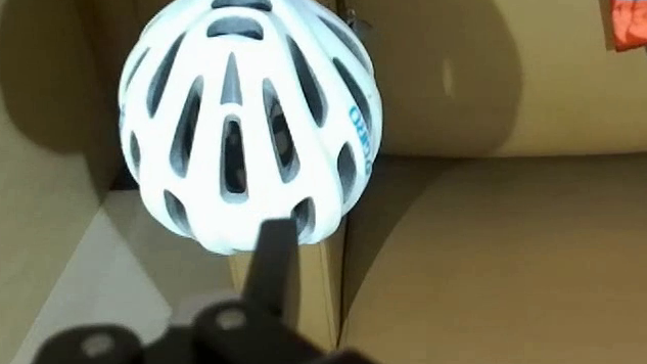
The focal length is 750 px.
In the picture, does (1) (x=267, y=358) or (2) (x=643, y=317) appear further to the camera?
(2) (x=643, y=317)

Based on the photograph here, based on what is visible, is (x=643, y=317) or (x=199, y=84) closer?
(x=199, y=84)

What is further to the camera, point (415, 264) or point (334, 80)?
point (415, 264)

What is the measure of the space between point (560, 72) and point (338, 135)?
1.329ft

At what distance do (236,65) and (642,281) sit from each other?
0.51 m

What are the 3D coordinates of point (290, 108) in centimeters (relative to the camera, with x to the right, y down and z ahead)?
(-2.3, -5.3, 53.9)

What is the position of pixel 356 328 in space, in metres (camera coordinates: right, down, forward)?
(0.034, 0.151, 0.771)

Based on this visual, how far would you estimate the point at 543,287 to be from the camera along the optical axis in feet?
2.58

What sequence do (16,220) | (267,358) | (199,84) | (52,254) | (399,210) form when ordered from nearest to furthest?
(267,358)
(199,84)
(399,210)
(16,220)
(52,254)

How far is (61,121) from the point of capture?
1309 mm

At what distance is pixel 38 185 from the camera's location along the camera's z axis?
122.6 centimetres

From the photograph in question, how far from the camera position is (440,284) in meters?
0.81

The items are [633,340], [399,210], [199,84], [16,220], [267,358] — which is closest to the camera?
[267,358]

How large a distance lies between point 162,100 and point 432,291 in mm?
385

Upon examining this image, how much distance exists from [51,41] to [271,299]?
127.1 centimetres

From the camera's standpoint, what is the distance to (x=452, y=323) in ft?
2.50

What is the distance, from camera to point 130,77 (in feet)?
1.93

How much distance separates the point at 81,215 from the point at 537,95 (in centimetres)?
85.3

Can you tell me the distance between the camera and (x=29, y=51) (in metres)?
1.21

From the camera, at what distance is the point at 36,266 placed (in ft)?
3.97

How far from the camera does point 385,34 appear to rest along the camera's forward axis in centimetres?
85.5

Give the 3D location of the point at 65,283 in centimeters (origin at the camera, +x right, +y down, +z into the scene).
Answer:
(-43.0, 17.0, 128.5)

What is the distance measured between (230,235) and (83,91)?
902 mm
